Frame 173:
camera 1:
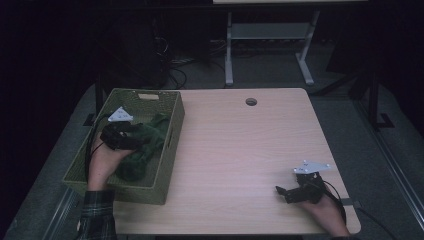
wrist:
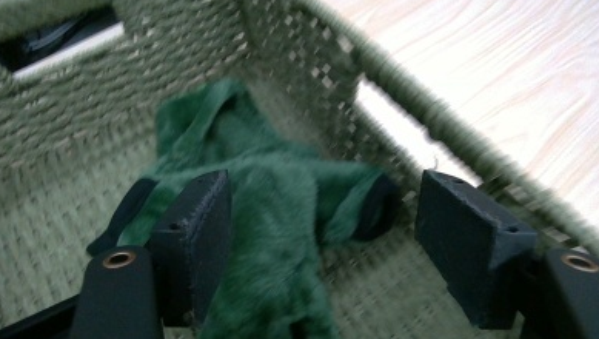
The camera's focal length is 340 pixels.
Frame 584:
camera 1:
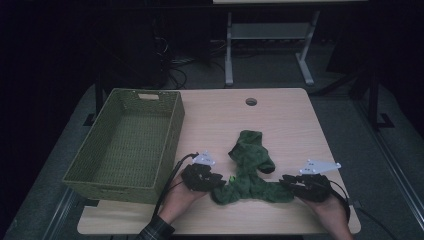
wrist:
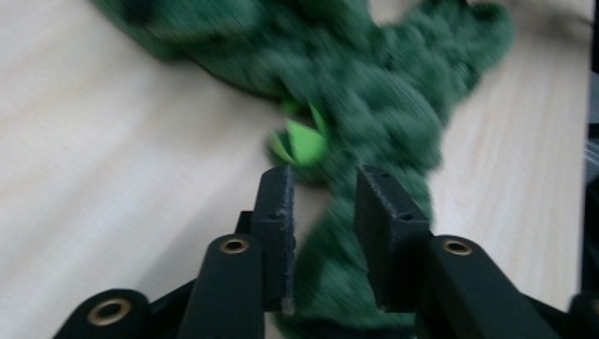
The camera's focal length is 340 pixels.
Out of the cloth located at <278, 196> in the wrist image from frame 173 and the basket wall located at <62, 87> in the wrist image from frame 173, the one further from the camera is the basket wall.
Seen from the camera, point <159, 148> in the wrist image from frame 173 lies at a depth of 247 millimetres.
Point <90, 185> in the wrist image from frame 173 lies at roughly 258 millimetres from the camera.
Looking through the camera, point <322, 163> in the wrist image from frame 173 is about 189 millimetres away.
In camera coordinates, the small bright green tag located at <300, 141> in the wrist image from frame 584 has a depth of 149 millimetres.
